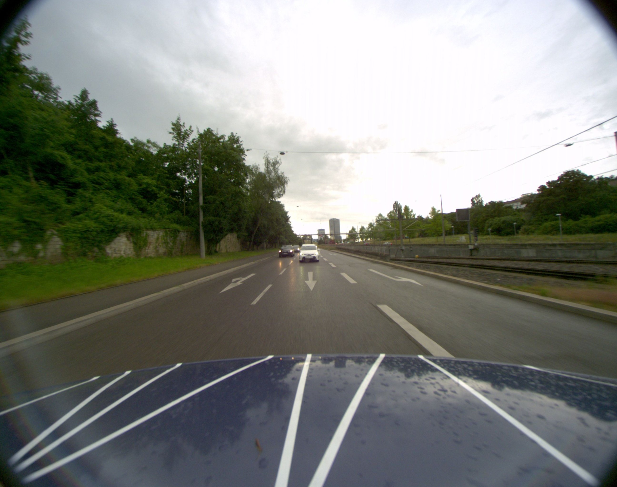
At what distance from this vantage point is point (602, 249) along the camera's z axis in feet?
55.0

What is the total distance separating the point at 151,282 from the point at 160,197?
1284 centimetres

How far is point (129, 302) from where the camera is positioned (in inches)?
249

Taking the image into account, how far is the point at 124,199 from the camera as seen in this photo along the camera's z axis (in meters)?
17.8

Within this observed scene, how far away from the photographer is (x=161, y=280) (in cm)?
1031

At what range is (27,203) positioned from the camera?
1054cm

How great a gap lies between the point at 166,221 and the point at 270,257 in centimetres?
1171

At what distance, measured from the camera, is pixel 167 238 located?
61.7 ft

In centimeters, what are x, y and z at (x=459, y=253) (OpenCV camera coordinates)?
(2181, 113, 3152)

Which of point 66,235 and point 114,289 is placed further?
point 66,235

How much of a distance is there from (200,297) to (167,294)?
3.59 ft

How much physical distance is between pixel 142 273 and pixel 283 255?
17527 mm

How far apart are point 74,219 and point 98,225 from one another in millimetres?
1274

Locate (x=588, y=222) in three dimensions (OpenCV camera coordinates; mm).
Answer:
(44266, -3776, 34469)

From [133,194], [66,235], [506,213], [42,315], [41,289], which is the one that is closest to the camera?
[42,315]

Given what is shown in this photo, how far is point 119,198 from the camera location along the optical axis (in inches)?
679

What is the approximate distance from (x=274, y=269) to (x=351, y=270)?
5.44 metres

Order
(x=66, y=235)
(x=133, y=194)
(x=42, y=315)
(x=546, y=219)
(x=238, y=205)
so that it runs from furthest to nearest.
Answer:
(x=546, y=219), (x=238, y=205), (x=133, y=194), (x=66, y=235), (x=42, y=315)

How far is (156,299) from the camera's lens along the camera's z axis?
6656 millimetres

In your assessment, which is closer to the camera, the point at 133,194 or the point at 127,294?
the point at 127,294

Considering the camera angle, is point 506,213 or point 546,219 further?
point 506,213

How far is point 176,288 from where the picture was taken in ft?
27.4

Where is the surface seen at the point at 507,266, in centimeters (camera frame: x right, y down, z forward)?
(1348, 140, 1474)
